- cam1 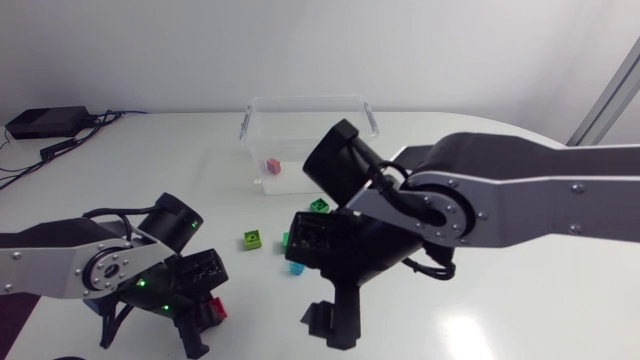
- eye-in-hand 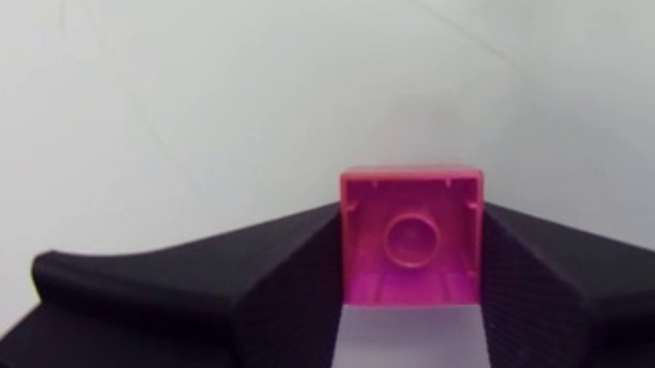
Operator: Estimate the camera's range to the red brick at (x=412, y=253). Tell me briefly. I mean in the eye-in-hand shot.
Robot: The camera is separated from the red brick at (x=412, y=253) by 9.9 cm.
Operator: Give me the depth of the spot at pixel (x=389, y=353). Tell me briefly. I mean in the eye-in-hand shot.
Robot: The estimated depth of the spot at pixel (x=389, y=353) from the camera is 13.2 cm.
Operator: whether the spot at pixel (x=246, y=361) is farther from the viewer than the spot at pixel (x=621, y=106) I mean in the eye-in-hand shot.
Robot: No
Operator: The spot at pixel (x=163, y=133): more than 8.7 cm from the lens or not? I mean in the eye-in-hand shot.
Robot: Yes
